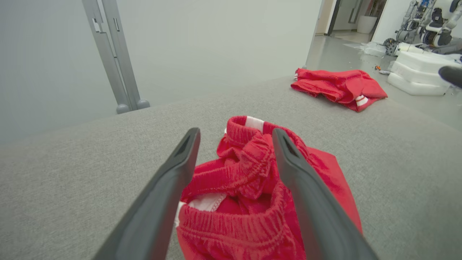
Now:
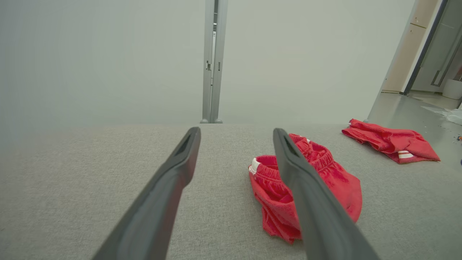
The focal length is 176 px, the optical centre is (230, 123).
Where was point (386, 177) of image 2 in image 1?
[352, 134]
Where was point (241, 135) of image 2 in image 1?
[164, 125]
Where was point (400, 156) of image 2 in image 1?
[358, 103]
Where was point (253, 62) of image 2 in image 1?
[168, 12]
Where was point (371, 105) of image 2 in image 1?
[307, 49]
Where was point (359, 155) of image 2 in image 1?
[317, 113]
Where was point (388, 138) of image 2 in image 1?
[343, 84]
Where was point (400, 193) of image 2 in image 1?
[374, 153]
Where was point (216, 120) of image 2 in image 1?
[139, 102]
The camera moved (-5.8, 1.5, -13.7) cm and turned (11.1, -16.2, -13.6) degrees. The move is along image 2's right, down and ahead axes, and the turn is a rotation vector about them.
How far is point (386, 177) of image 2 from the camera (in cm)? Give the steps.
Match in image 1: (352, 134)
Lens distortion: too large to triangulate
Depth: about 35.0 cm
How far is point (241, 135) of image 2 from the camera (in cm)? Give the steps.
Match in image 1: (164, 125)
Lens distortion: small
Corrected for the turn = (164, 125) rotated by (-11.1, 16.2, 13.6) degrees = (213, 149)
Disparity in x = 213 - 241 = -28 px
Pixels from centre = 213 - 230 = -17 px
Depth = (focal length * move right - pixels from centre * move ahead) / disparity = (176 * (-5.8) - (-17) * (-13.7)) / (-28) = (-1020.8 - 232.9) / (-28) = -1253.7 / (-28) = 44.8 cm
